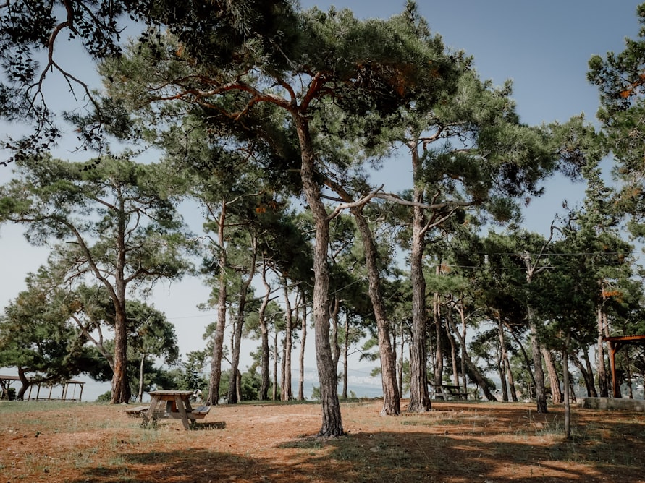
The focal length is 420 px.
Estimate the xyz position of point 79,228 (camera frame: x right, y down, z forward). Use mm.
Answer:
(-9244, -512, 15816)

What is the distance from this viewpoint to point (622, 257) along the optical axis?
16.0 metres

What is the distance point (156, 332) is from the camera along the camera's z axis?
2968 centimetres

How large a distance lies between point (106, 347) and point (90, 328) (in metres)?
7.76

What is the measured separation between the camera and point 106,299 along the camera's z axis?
21.9 m

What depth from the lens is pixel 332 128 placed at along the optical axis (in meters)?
9.75

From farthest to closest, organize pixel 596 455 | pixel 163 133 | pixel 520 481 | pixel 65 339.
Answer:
1. pixel 65 339
2. pixel 163 133
3. pixel 596 455
4. pixel 520 481

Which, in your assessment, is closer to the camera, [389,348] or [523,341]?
[389,348]

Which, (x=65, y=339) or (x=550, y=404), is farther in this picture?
(x=65, y=339)

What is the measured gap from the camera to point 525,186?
993 cm

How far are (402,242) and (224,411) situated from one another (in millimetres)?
8508

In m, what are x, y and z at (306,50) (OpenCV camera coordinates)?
(-0.26, -3.09, 6.78)

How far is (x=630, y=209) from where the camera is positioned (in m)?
9.67

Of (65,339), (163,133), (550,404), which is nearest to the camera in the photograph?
(163,133)

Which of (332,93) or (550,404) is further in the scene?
(550,404)

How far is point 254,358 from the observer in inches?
1498

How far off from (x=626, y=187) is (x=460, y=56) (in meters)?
4.82

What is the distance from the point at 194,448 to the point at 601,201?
1502 cm

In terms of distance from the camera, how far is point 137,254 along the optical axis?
16.5m

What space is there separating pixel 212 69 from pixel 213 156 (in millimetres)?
4375

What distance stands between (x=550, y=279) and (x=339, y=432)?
16.4 ft

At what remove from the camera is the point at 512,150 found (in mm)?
9424

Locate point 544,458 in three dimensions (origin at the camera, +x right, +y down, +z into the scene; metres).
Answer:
(2.97, 2.90, 5.65)
